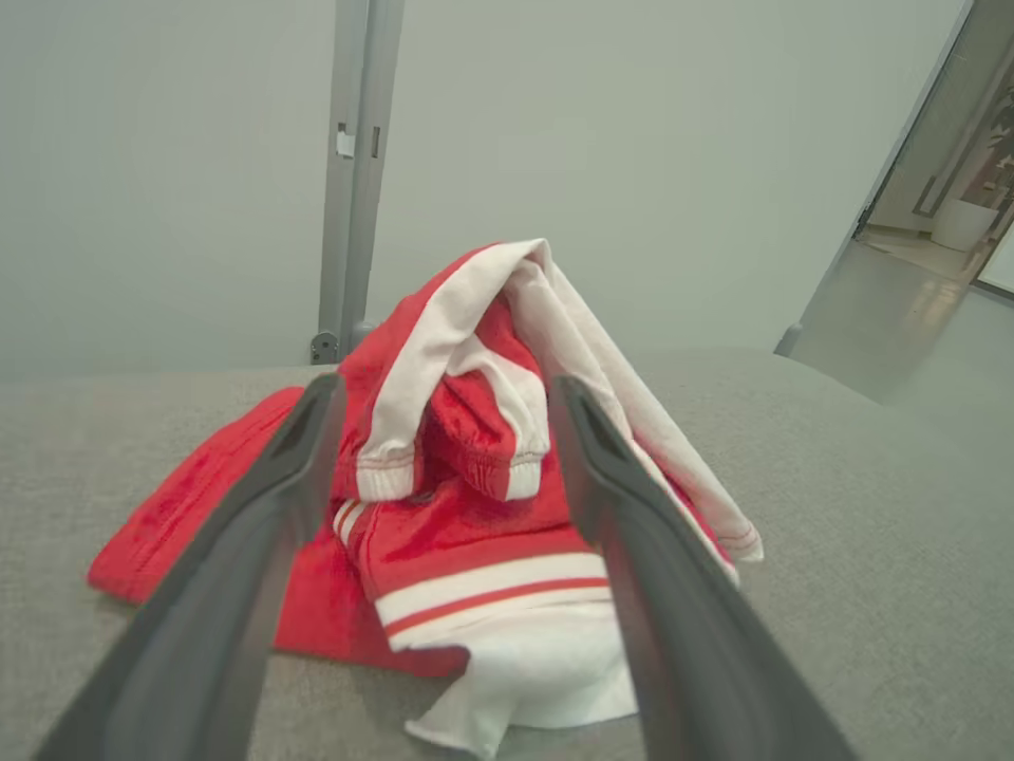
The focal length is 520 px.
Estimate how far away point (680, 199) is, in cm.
82.4
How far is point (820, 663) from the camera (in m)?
0.238
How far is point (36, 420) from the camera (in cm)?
29.2
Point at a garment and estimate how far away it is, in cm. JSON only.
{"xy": [447, 569], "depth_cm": 17.9}
